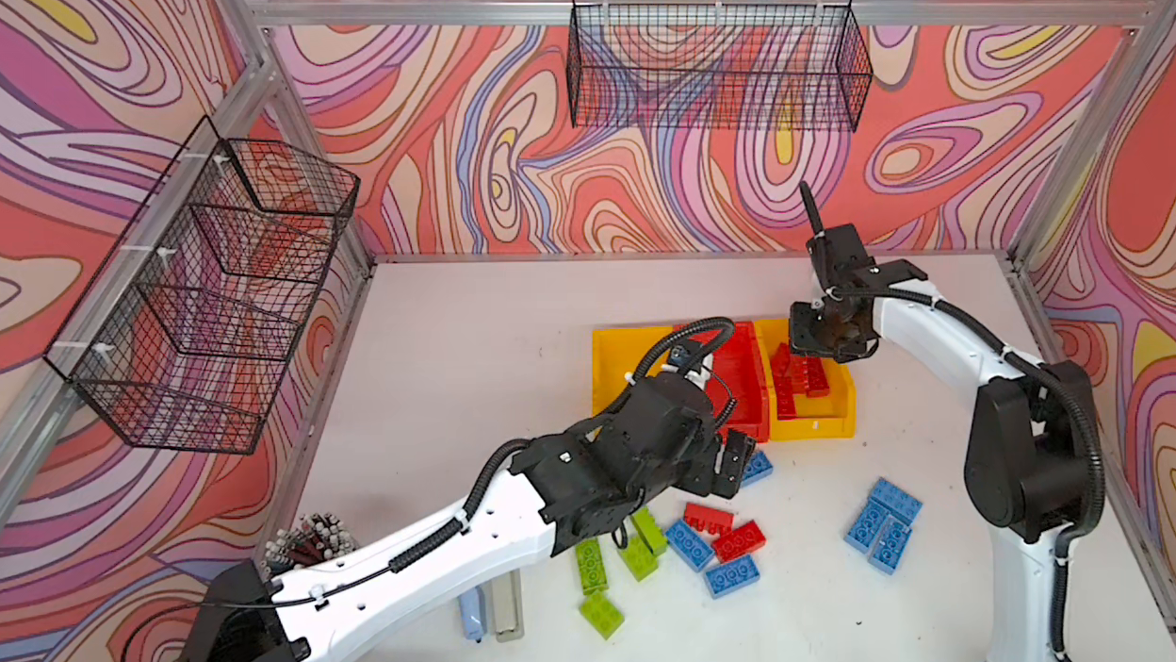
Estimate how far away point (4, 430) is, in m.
0.582
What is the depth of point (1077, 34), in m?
0.985
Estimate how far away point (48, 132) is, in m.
0.638
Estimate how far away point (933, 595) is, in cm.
88.4
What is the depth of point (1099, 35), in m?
0.980
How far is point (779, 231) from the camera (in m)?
1.263
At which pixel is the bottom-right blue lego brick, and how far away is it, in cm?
(889, 549), 88.3 cm
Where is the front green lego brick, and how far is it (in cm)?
(607, 619), 83.2 cm
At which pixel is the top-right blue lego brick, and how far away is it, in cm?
(889, 499), 92.6 cm
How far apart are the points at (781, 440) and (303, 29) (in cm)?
88.4
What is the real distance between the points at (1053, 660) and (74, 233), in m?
1.006
